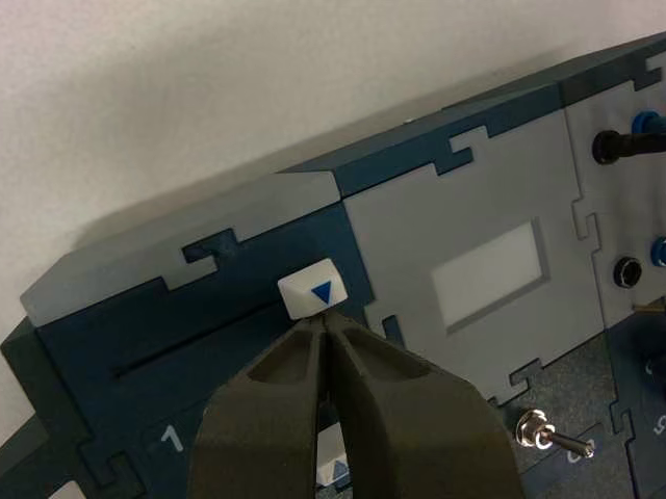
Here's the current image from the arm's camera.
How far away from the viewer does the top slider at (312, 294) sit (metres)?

0.133 m

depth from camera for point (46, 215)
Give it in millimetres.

188 mm

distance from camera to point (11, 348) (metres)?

0.116 m

